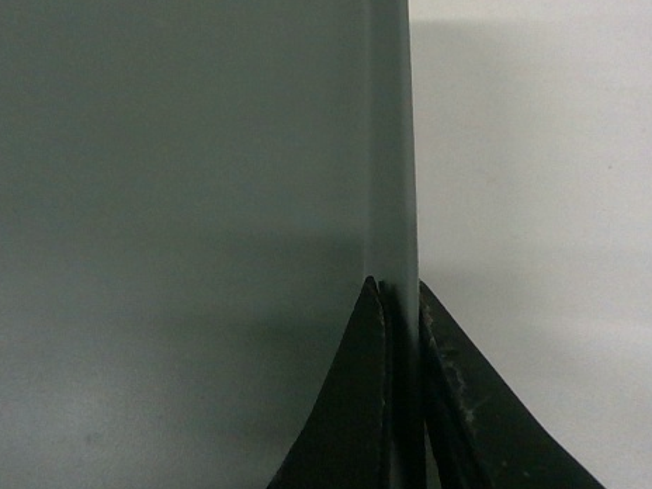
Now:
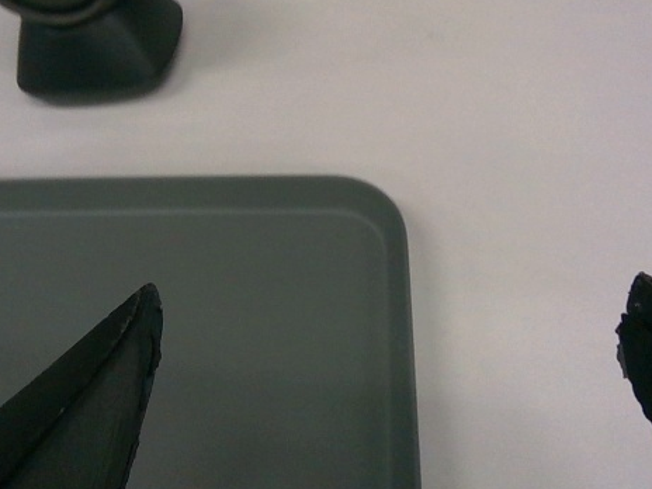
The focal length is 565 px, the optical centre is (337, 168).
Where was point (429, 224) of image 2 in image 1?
[490, 44]
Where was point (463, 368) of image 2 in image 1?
[551, 226]
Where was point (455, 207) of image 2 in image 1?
[526, 21]
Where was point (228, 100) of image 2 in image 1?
out of view
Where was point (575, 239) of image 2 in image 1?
out of view
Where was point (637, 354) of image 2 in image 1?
on the gripper
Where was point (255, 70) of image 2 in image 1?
out of view
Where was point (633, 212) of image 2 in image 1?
out of view
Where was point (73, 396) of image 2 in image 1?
on the gripper
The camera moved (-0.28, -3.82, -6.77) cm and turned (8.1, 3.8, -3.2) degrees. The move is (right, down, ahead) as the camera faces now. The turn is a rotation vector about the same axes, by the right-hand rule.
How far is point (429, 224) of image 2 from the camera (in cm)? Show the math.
In image 1: (490, 44)
Lens distortion: small
Without the rotation = (490, 44) rotated by (-8.1, -3.8, 3.2) degrees = (452, 134)
Shift in y = 134 − 224 = -90 px
Pixels from centre = 134 − 168 = -34 px
Depth = (focal length × move down − pixels from centre × move ahead) / shift = (565 × (-3.82) − (-34) × (-6.77)) / (-90) = (-2158.3 − 230.18) / (-90) = -2388.48 / (-90) = 26.5 cm
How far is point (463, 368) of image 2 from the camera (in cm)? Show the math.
In image 1: (551, 226)
Lens distortion: small
Without the rotation = (551, 226) rotated by (-8.1, -3.8, 3.2) degrees = (508, 317)
Shift in y = 317 − 368 = -51 px
Pixels from centre = 317 − 168 = 149 px
Depth = (focal length × move down − pixels from centre × move ahead) / shift = (565 × (-3.82) − 149 × (-6.77)) / (-51) = (-2158.3 − (-1008.73)) / (-51) = -1149.57 / (-51) = 22.5 cm
